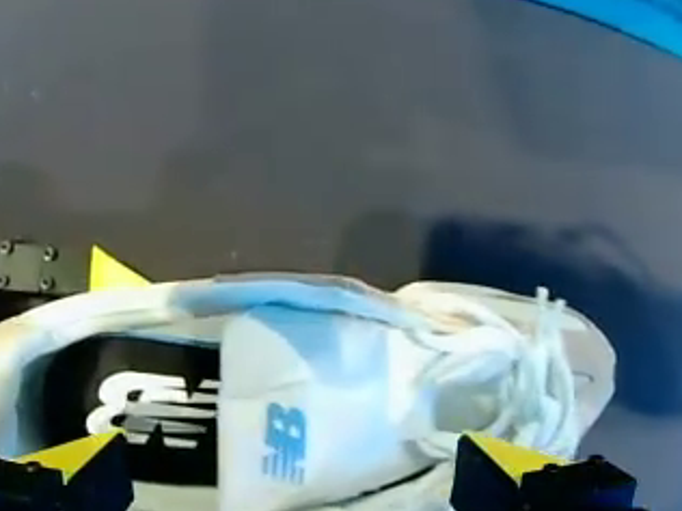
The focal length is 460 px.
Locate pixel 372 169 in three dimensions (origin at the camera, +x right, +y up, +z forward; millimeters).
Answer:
(18, 47, 246)

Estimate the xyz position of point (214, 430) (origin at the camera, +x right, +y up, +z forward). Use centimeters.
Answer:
(-4.9, -6.9, 16.5)

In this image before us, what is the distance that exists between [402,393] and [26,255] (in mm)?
154

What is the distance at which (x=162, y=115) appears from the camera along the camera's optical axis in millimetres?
223

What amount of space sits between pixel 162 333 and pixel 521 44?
309mm

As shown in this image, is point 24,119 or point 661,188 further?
point 661,188

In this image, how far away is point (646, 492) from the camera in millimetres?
265

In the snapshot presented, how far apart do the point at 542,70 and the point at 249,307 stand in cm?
28.8

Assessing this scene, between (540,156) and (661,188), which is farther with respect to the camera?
(661,188)

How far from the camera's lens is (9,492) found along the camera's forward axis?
5.6 centimetres

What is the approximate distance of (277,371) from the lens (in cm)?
12.7

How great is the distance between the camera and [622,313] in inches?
10.97

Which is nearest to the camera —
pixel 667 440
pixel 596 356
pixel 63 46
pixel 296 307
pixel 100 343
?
pixel 296 307

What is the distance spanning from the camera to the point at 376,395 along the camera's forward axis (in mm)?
138

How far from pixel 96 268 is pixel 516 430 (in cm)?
17.2

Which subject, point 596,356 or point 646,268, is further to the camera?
point 646,268

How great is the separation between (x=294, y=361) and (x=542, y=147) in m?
0.24

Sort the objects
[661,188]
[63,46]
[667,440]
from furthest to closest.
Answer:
[661,188]
[667,440]
[63,46]

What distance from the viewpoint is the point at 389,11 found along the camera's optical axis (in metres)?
0.27

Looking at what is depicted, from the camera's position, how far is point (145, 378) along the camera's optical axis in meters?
0.16

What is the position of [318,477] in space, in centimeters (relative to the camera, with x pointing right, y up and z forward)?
(-0.6, -6.7, 12.5)

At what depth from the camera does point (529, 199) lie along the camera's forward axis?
10.65 inches

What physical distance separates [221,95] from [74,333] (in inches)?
6.33
